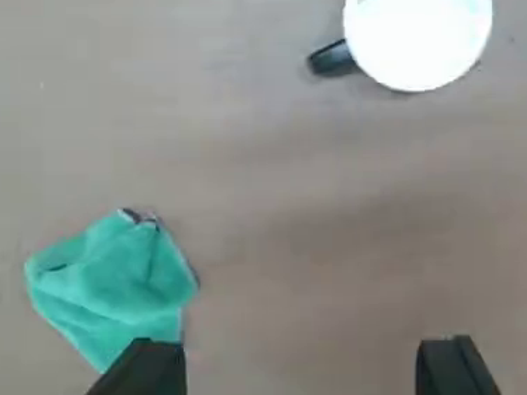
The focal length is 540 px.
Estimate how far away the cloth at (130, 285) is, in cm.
45.1
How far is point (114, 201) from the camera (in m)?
0.460
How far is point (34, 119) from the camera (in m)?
0.444
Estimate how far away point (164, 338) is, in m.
0.475
